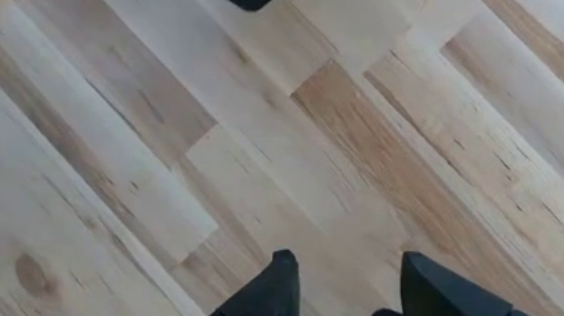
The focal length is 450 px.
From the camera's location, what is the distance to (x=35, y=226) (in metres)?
0.295

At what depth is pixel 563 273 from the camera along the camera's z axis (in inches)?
10.32

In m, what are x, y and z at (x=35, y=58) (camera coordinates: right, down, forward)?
(-0.161, -0.064, 0.310)

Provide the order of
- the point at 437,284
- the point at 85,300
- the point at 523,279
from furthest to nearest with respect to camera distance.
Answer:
1. the point at 85,300
2. the point at 523,279
3. the point at 437,284

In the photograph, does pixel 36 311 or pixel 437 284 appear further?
pixel 36 311

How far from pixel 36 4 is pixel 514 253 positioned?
0.349 m

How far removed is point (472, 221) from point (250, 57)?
176 mm

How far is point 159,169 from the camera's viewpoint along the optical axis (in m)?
0.293

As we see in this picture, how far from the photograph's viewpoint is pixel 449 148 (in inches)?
10.99

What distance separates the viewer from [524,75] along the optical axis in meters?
0.281

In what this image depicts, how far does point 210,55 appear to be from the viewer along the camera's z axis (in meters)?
0.300

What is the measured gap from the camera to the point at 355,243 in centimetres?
27.6

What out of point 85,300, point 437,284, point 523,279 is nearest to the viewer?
point 437,284

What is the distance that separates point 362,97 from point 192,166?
0.385 feet

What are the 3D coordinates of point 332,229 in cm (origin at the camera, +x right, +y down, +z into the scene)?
(3.2, 4.5, 27.9)

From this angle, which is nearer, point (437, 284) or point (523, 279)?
point (437, 284)

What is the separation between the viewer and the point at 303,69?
29.4 centimetres

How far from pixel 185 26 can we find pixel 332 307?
0.668 feet

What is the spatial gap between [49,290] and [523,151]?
1.030 ft

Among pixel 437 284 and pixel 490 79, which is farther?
pixel 490 79

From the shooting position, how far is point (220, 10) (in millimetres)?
304

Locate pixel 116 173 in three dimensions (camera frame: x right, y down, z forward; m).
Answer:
(-0.105, 0.010, 0.295)

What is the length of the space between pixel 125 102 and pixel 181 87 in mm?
38
